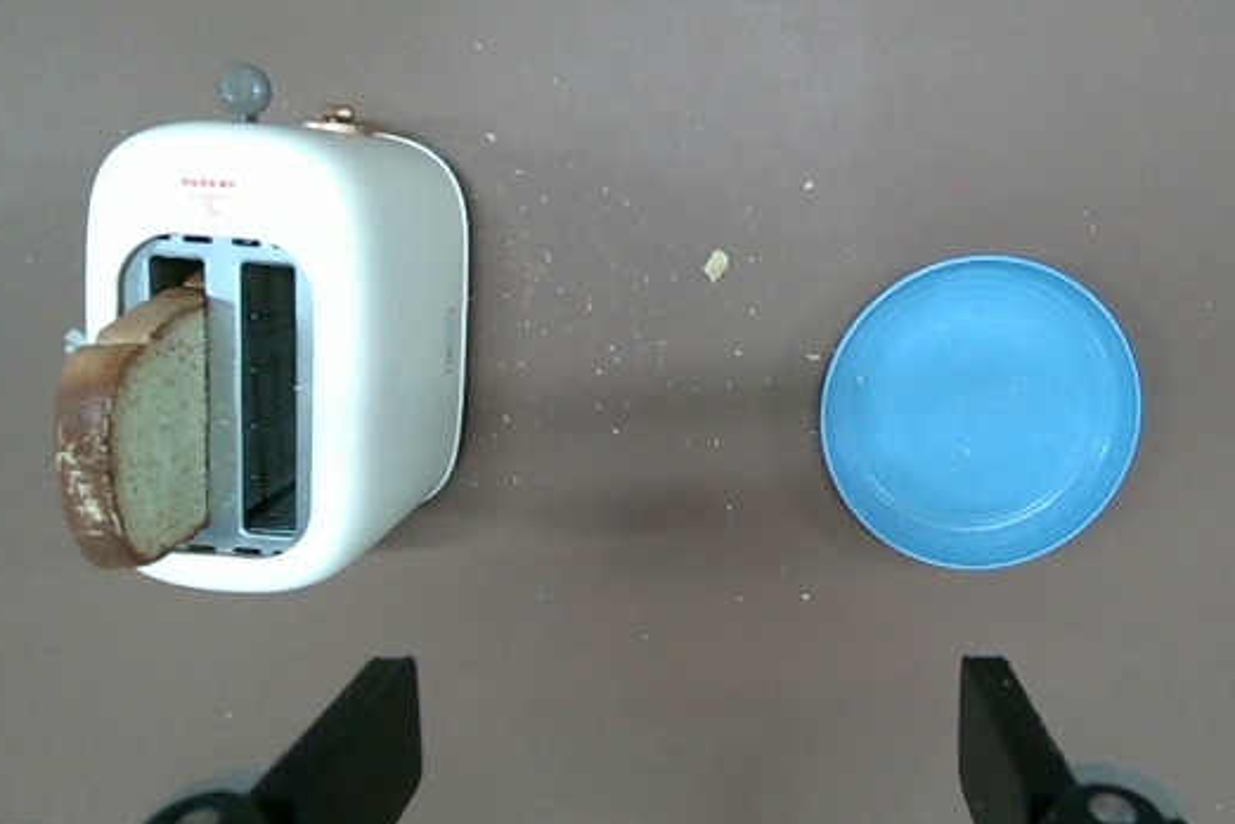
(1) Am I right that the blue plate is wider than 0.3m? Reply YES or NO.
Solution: NO
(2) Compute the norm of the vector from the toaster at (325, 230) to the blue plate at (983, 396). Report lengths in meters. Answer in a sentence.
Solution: The estimated distance from the blue plate at (983, 396) to the toaster at (325, 230) is 0.388m.
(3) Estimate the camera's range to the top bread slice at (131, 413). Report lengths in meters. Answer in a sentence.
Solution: Along the camera's viewing axis, the top bread slice at (131, 413) is 0.362m out.
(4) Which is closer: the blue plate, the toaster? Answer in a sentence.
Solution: Of the blue plate and the toaster, nearest the camera position is the toaster.
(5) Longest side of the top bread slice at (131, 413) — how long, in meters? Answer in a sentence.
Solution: The span of the top bread slice at (131, 413) along its longest direction is 0.106m.
